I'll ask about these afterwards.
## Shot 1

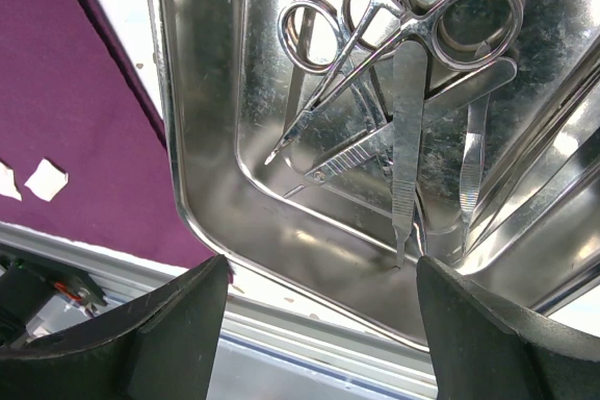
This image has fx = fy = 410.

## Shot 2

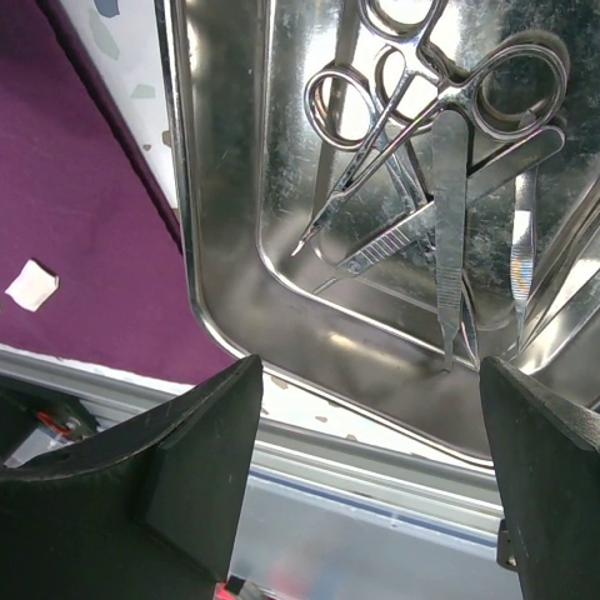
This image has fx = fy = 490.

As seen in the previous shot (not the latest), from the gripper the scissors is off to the right.
